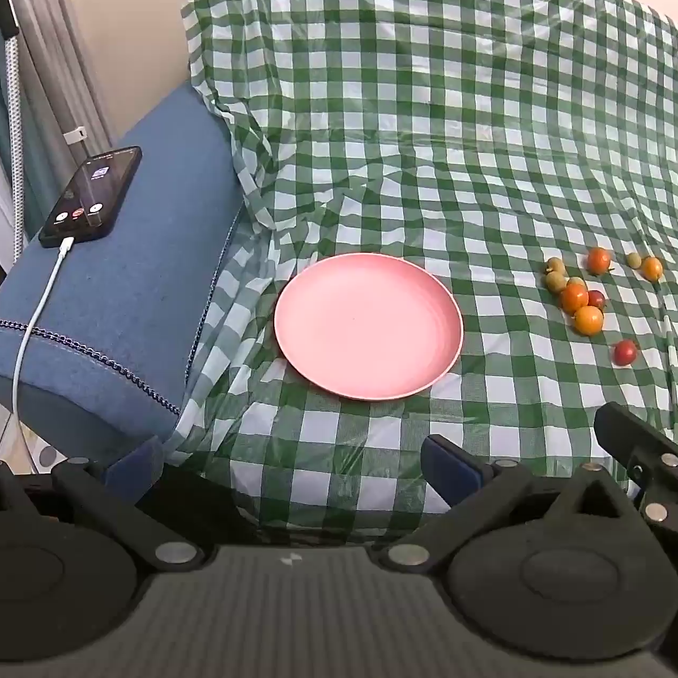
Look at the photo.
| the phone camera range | 12 inches |
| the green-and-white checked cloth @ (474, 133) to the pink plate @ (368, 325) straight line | 19 inches |
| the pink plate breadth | 8 inches |
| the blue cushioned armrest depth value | 10 inches |
